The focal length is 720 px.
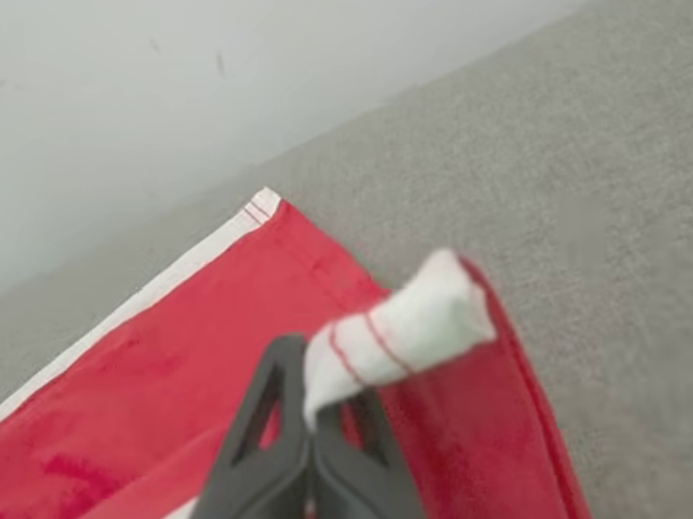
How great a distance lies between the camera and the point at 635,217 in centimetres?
23.2

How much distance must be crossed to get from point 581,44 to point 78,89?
377 millimetres

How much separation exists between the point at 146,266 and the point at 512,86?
20.0 cm

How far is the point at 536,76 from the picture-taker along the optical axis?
321 millimetres

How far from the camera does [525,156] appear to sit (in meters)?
0.279

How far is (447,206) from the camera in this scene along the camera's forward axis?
28.0 cm

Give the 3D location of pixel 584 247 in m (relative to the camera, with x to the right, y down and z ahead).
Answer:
(0.076, -0.004, 0.233)

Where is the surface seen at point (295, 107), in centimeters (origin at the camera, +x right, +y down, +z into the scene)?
(-4.0, -11.7, 55.6)

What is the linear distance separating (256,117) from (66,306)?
0.237 m

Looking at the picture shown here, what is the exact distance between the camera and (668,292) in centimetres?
20.7

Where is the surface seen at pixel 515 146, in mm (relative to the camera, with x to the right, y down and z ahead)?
(66, -44, 288)

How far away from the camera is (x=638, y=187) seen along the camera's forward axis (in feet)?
0.788

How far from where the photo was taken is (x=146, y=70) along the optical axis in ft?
1.747

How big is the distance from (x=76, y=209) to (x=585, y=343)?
0.508 m

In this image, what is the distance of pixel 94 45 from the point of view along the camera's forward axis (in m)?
0.520

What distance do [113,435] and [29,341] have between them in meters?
0.138

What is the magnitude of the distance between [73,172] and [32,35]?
0.378 ft

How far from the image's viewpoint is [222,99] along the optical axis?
550 millimetres
